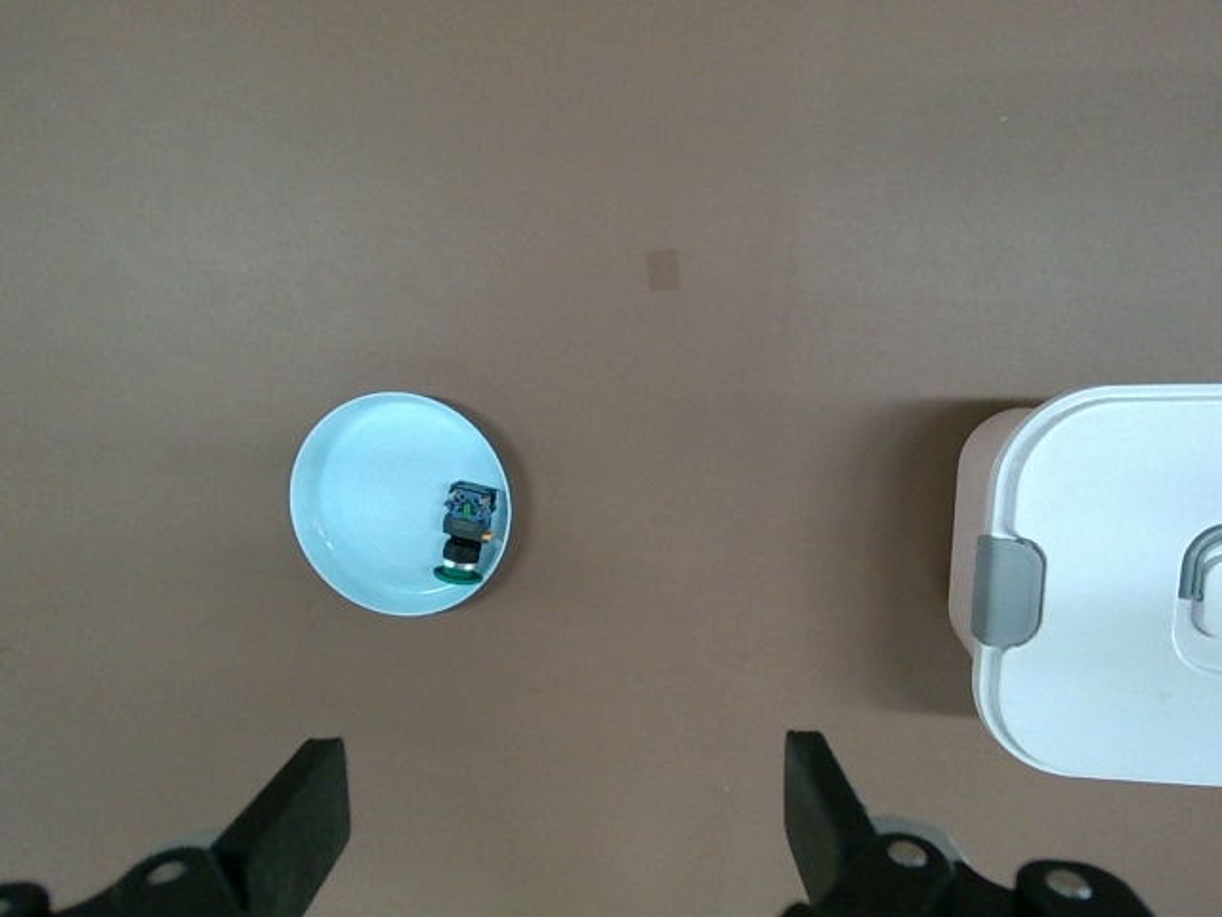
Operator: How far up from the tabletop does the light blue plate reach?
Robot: 16 millimetres
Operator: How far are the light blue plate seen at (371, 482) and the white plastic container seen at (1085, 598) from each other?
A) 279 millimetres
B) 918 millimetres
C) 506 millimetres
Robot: C
